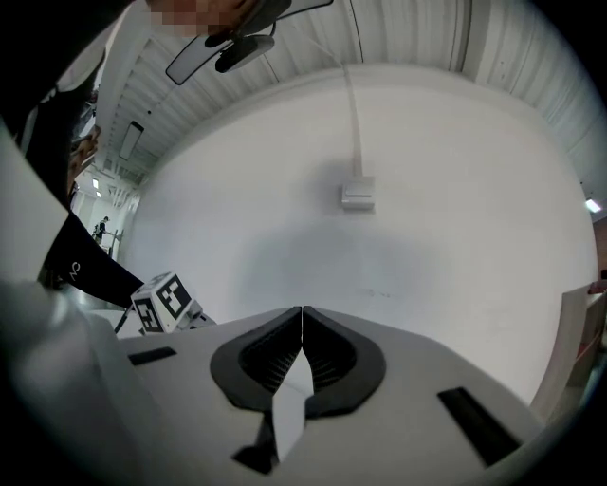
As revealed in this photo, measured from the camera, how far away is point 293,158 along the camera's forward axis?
1.552 feet

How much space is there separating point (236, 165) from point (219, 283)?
1.694 ft

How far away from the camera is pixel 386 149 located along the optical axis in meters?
0.370

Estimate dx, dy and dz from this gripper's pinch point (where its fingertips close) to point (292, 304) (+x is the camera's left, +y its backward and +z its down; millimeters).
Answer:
(30, -257, 116)

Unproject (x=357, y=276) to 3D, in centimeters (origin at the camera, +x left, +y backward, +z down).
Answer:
(-12.2, -32.9, 8.6)

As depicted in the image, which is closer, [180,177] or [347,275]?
[347,275]

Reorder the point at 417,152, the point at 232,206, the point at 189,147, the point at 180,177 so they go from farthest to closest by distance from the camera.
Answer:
1. the point at 189,147
2. the point at 180,177
3. the point at 232,206
4. the point at 417,152

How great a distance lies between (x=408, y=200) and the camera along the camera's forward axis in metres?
0.323

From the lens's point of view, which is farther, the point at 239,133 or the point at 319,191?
the point at 239,133

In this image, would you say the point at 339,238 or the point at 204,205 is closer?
the point at 339,238

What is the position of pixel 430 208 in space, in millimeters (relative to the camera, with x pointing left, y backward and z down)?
(-322, -300, -85)

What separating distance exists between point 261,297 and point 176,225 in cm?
72.4

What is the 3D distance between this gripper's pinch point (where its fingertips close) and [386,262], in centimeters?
28.7

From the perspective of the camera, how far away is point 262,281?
1.333 feet

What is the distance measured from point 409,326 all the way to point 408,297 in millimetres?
70

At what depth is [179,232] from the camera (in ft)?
2.080

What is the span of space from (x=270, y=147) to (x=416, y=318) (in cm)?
75.5

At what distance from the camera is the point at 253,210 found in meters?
0.476

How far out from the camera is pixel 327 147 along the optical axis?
1.439 ft

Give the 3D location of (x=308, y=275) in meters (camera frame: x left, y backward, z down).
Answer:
(-0.006, -0.366, 0.091)

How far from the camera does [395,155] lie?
357 millimetres

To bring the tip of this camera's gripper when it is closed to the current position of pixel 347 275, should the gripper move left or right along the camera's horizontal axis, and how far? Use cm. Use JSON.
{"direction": "right", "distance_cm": 10.7}

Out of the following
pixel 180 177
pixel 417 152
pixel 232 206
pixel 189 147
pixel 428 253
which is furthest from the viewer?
pixel 189 147

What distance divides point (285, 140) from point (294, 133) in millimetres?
52

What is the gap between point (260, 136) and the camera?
0.580 metres

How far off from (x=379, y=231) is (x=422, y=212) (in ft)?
0.423

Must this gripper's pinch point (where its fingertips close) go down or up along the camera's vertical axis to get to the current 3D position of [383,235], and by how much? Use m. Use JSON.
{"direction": "up", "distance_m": 0.066}
